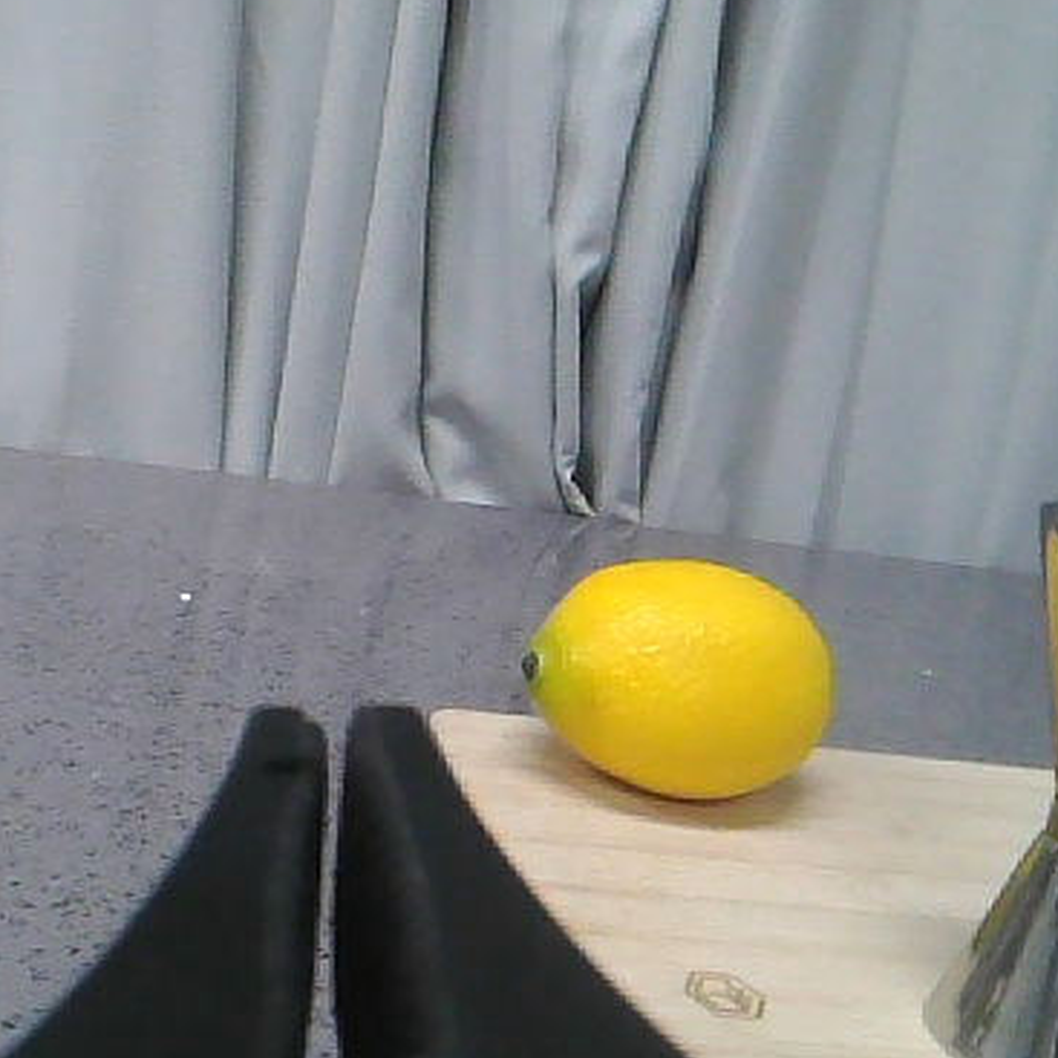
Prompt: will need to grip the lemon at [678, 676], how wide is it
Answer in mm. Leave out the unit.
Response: 83

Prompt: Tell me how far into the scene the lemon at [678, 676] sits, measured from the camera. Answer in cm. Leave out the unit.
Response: 37.4

